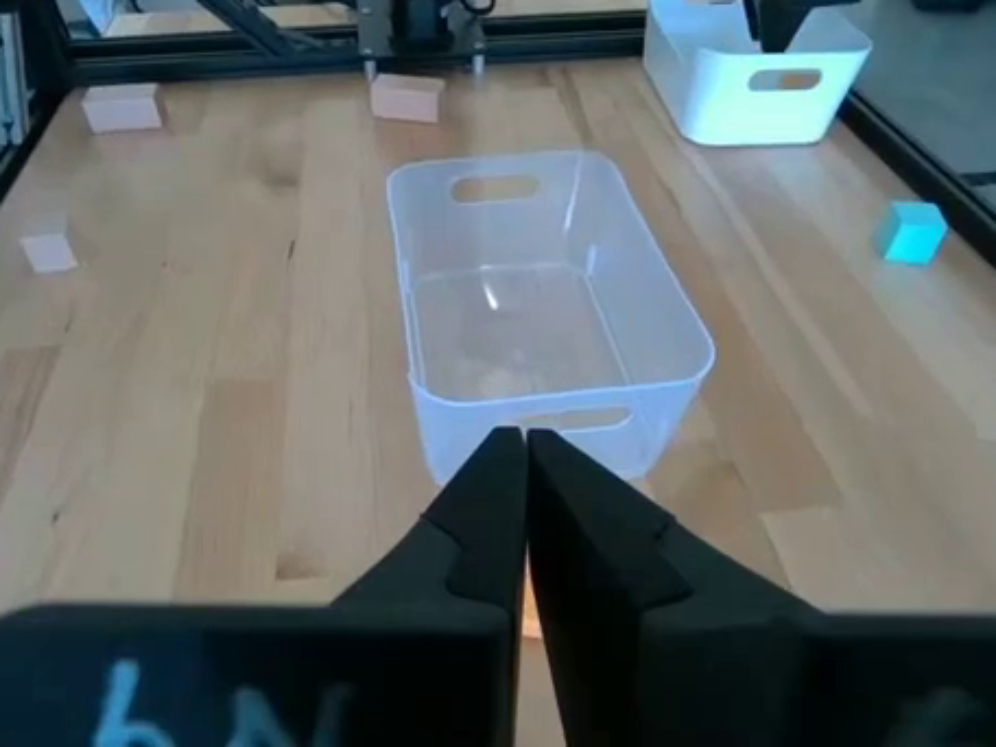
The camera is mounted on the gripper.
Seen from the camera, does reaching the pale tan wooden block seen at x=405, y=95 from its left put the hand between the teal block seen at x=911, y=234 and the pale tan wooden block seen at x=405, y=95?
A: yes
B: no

B

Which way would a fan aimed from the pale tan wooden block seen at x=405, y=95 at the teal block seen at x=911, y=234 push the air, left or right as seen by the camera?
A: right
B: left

A

